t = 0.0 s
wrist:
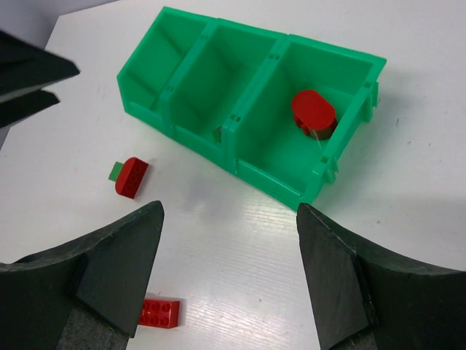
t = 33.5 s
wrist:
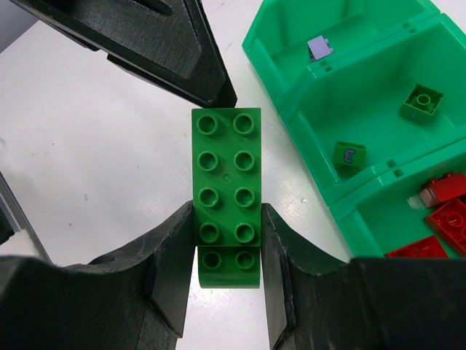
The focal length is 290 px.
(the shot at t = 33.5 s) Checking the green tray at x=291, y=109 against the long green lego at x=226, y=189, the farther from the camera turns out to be the green tray.
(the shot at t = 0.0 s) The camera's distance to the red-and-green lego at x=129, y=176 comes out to forty-four centimetres.
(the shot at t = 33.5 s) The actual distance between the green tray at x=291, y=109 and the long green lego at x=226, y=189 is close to twenty centimetres.
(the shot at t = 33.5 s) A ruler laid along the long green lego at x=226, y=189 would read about eight centimetres.
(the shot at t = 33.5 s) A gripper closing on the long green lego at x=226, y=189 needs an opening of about three centimetres.
